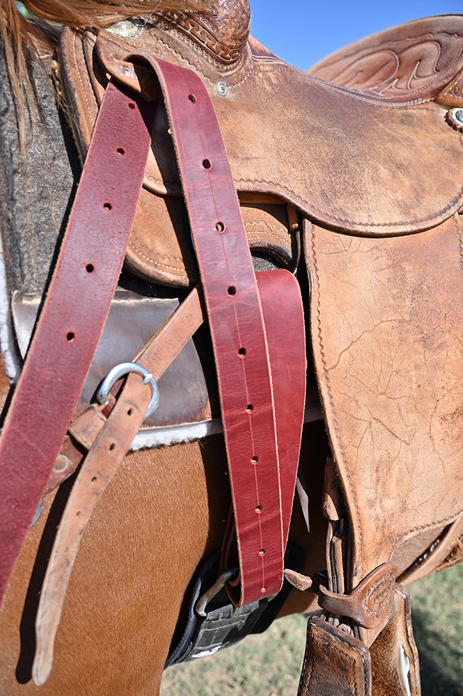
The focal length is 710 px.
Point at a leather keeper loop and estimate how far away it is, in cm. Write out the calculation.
Pixel: (364, 598)
Edge pixels: (326, 610), (395, 586)
Size in pixels = √((395 − 326)² + (610 − 586)²) = 73 px
Real size ≈ 7.7 cm
Depth = focal length × real size ÷ size in pixels = 710 × 7.7 ÷ 73 = 74.9 cm
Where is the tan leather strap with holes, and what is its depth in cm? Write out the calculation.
Pixel: (102, 469)
Edge pixels: (33, 675), (191, 291)
Size in pixels = √((191 − 33)² + (675 − 291)²) = 415 px
Real size ≈ 34.9 cm
Depth = focal length × real size ÷ size in pixels = 710 × 34.9 ÷ 415 = 59.7 cm
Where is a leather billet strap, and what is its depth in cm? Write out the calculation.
Pixel: (228, 323)
Edge pixels: (177, 68), (278, 590)
Size in pixels = √((278 − 177)² + (590 − 68)²) = 532 px
Real size ≈ 48.7 cm
Depth = focal length × real size ÷ size in pixels = 710 × 48.7 ÷ 532 = 65.0 cm
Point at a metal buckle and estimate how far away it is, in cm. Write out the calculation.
Pixel: (122, 373)
Edge pixels: (104, 378), (159, 391)
Size in pixels = √((159 − 104)² + (391 − 378)²) = 57 px
Real size ≈ 4.7 cm
Depth = focal length × real size ÷ size in pixels = 710 × 4.7 ÷ 57 = 58.5 cm
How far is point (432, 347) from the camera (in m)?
0.796
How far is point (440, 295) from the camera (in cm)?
80.8
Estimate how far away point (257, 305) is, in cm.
65.2
